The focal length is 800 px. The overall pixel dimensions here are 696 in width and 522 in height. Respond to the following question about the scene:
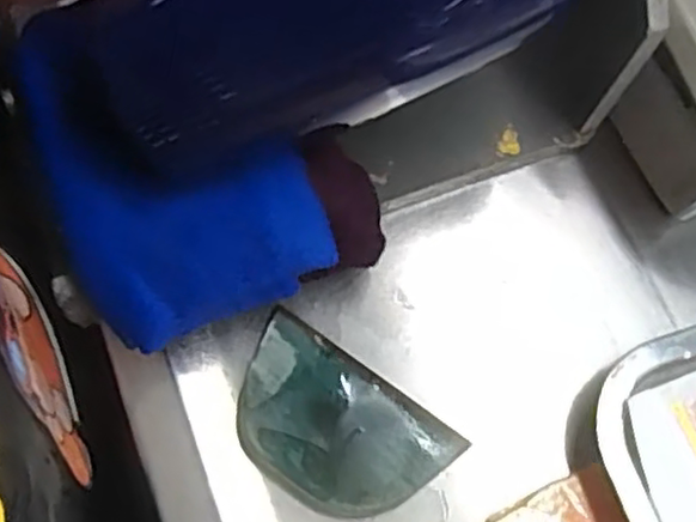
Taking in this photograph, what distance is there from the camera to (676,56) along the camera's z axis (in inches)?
12.64

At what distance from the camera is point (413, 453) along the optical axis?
33.2cm

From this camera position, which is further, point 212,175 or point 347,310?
point 347,310

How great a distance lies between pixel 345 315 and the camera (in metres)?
0.36

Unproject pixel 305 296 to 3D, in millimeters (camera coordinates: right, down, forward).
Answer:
(-19, 16, 358)

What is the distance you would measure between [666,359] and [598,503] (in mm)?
65

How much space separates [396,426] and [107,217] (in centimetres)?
14.5

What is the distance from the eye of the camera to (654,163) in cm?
36.8

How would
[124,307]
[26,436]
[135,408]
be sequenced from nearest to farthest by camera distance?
[26,436]
[124,307]
[135,408]

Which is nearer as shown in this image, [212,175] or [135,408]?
[212,175]

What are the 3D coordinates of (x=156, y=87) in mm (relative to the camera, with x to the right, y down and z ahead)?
(-71, -64, 298)

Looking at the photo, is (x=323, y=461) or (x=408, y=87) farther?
(x=323, y=461)

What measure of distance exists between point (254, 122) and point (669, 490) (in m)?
0.22

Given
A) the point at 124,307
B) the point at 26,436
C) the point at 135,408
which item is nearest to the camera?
the point at 26,436

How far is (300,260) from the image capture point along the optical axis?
0.32m

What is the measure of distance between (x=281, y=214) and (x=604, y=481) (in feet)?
0.56

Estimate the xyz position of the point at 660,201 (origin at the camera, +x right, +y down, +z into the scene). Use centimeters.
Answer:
(14.6, -2.8, 37.7)

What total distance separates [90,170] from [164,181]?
3.0cm

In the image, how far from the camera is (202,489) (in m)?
0.33

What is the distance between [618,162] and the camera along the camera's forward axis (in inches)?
15.16

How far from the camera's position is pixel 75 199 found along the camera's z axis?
31.0 centimetres

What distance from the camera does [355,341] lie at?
1.158 feet

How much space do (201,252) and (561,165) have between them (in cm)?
18.4
